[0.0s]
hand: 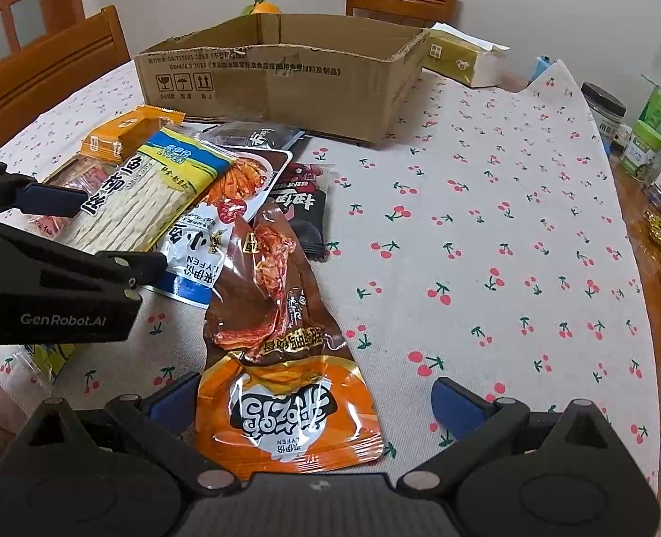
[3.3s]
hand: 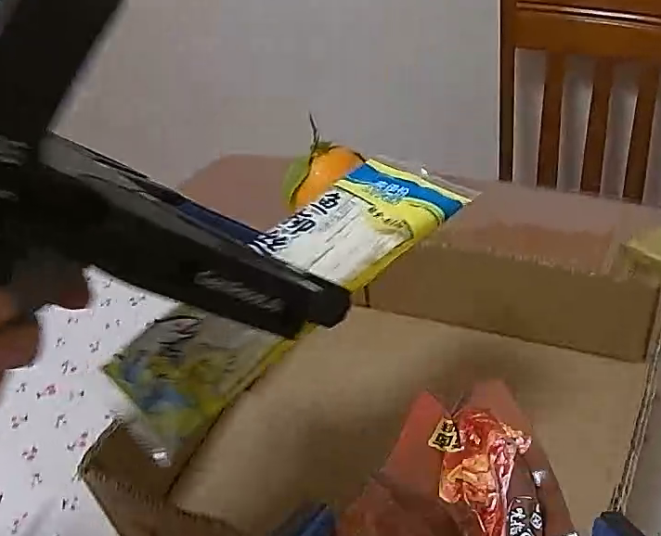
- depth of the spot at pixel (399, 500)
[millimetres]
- The camera depth at the spot at pixel (399, 500) is 133 mm.
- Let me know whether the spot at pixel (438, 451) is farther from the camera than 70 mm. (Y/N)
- Y
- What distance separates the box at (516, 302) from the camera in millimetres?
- From the viewpoint of this photo, the box at (516, 302) is 446 mm away.
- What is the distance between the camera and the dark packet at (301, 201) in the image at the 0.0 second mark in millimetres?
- The camera's distance to the dark packet at (301, 201) in the image at the 0.0 second mark comes out to 204 mm.
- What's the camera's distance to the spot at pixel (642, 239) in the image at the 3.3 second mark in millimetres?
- The range from the camera to the spot at pixel (642, 239) in the image at the 3.3 second mark is 460 mm.
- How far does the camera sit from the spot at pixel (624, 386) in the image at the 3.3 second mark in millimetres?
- The spot at pixel (624, 386) in the image at the 3.3 second mark lies at roughly 404 mm from the camera.
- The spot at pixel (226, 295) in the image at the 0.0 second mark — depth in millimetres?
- The spot at pixel (226, 295) in the image at the 0.0 second mark lies at roughly 154 mm from the camera.
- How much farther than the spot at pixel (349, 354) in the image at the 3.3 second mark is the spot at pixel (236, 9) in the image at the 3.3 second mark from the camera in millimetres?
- The depth gap between the spot at pixel (349, 354) in the image at the 3.3 second mark and the farther spot at pixel (236, 9) in the image at the 3.3 second mark is 1037 mm.
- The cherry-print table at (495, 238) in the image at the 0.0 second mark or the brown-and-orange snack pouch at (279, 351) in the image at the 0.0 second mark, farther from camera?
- Depth comparison of the cherry-print table at (495, 238) in the image at the 0.0 second mark and the brown-and-orange snack pouch at (279, 351) in the image at the 0.0 second mark: the farther is the cherry-print table.
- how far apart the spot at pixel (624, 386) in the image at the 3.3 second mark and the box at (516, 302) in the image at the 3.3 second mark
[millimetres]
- distance from the spot at pixel (624, 386) in the image at the 3.3 second mark to the box at (516, 302) in the image at the 3.3 second mark is roughly 91 mm
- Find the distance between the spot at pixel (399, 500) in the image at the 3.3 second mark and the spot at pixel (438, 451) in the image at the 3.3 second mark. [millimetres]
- The spot at pixel (399, 500) in the image at the 3.3 second mark and the spot at pixel (438, 451) in the image at the 3.3 second mark are 14 mm apart.
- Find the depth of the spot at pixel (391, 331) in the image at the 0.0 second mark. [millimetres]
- The distance between the lens and the spot at pixel (391, 331) in the image at the 0.0 second mark is 167 mm.
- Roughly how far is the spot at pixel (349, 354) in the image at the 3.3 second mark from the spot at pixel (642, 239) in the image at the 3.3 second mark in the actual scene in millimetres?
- In the real scene, the spot at pixel (349, 354) in the image at the 3.3 second mark and the spot at pixel (642, 239) in the image at the 3.3 second mark are separated by 224 mm, point to point.
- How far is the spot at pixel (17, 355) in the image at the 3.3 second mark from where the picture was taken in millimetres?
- The spot at pixel (17, 355) in the image at the 3.3 second mark appears at a camera distance of 207 mm.
